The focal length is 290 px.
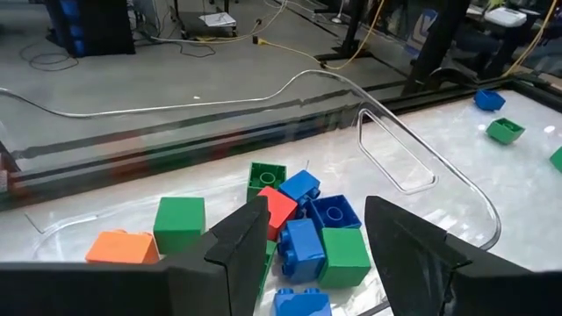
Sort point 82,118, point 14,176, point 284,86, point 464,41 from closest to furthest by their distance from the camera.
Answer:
point 14,176, point 82,118, point 284,86, point 464,41

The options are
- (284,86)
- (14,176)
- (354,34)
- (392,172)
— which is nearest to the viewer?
(14,176)

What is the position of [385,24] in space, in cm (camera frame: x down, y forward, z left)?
(-165.7, 341.0, -122.5)

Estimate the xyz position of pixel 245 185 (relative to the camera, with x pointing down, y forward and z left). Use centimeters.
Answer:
(2.4, 27.9, 3.7)

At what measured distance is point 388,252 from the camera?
8.4cm

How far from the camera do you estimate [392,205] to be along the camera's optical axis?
0.305 feet

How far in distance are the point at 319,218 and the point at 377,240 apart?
0.420 ft

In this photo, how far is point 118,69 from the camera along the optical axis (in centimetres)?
201.7

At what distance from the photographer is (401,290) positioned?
0.078 metres

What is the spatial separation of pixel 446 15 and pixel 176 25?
2211 mm

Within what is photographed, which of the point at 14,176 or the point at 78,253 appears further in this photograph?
the point at 14,176

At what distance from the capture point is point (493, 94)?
48.3 cm

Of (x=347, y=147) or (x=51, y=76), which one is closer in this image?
(x=347, y=147)

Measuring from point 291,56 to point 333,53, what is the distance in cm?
48.2

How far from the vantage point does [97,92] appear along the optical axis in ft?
5.792

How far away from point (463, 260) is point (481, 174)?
35.0 cm

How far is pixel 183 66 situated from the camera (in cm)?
219.0

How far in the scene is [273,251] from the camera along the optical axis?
20.6 centimetres

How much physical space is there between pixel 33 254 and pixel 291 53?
275.4 cm

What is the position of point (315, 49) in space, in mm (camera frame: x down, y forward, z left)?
(-1125, 2857, -324)

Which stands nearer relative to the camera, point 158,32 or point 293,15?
point 158,32

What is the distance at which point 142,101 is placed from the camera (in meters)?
1.767

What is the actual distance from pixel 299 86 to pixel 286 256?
2.107m
